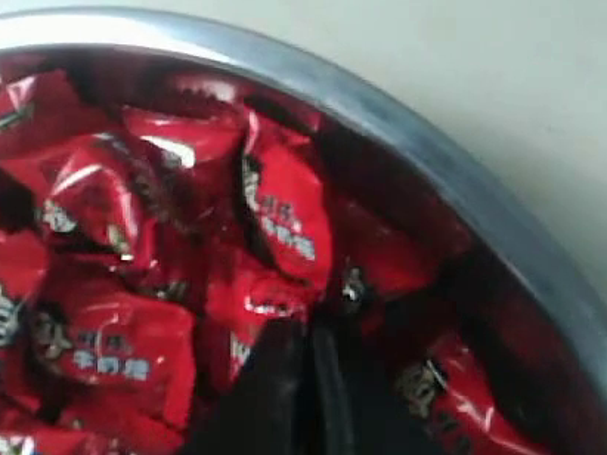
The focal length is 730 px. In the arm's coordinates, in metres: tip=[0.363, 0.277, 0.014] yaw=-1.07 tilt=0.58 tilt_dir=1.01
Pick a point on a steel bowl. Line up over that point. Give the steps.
Steel bowl: pixel (604, 406)
Spot straight below the gripper: (355, 351)
Error right in the picture: about 0.045 m
Error up in the picture: about -0.003 m
Picture right, in the arm's axes = (cos(yaw), sin(yaw)) = (cos(-1.07), sin(-1.07)) = (0.480, -0.877)
Picture up, in the arm's axes = (-sin(yaw), cos(yaw)) = (0.877, 0.480)
Move = error right * picture right + error up * picture up = 0.045 * (0.480, -0.877) + (-0.003) * (0.877, 0.480) = (0.019, -0.041) m
Target = tip + move = (0.363, 0.277) + (0.019, -0.041) = (0.382, 0.236) m
Length of the move = sqrt(0.019^2 + (-0.041)^2) = 0.045 m
Lined up before moving (within 0.02 m)? 0.045 >= 0.02, so no
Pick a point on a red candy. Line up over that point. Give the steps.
Red candy: pixel (443, 387)
Spot straight below the gripper: (355, 351)
Error right in the picture: about 0.021 m
Error up in the picture: about -0.003 m
Picture right, in the arm's axes = (cos(yaw), sin(yaw)) = (cos(-1.07), sin(-1.07)) = (0.480, -0.877)
Picture up, in the arm's axes = (-sin(yaw), cos(yaw)) = (0.877, 0.480)
Move = error right * picture right + error up * picture up = 0.021 * (0.480, -0.877) + (-0.003) * (0.877, 0.480) = (0.007, -0.020) m
Target = tip + move = (0.363, 0.277) + (0.007, -0.020) = (0.370, 0.257) m
Length of the move = sqrt(0.007^2 + (-0.020)^2) = 0.021 m
Lined up before moving (within 0.02 m)? 0.021 >= 0.02, so no
